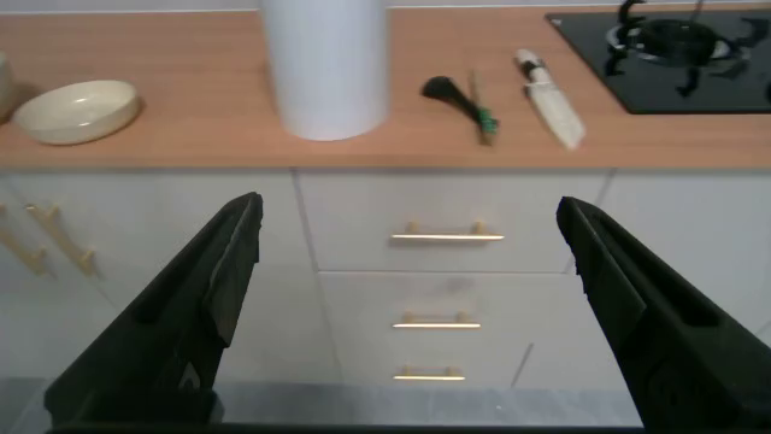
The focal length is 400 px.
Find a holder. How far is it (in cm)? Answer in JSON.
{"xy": [325, 60], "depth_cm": 36.0}
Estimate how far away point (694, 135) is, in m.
0.426
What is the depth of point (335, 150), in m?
0.404
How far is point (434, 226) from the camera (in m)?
0.488
